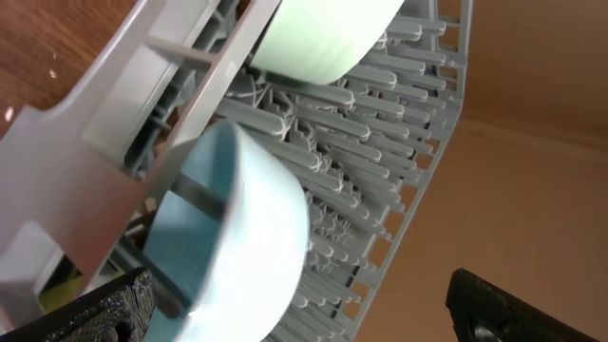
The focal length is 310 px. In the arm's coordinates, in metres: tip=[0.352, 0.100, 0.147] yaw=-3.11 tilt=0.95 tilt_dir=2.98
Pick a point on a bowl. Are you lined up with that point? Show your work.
Bowl: at (253, 237)
Spot straight below the gripper: (237, 243)
Error right in the image ≈ 0.007 m
Error up in the image ≈ -0.002 m
Image right, in the arm's axes = (cos(yaw), sin(yaw)) = (cos(-3.11), sin(-3.11)) = (-1.000, -0.032)
Image up, in the arm's axes = (-sin(yaw), cos(yaw)) = (0.032, -1.000)
Move = error right * image right + error up * image up = 0.007 * (-1.000, -0.032) + (-0.002) * (0.032, -1.000) = (-0.007, 0.002) m
Goal = tip + move = (0.352, 0.100) + (-0.007, 0.002) = (0.345, 0.102) m
Distance to move = sqrt((-0.007)^2 + 0.002^2) = 0.007 m
Lined up (within 0.02 m)? 0.007 < 0.02, so yes
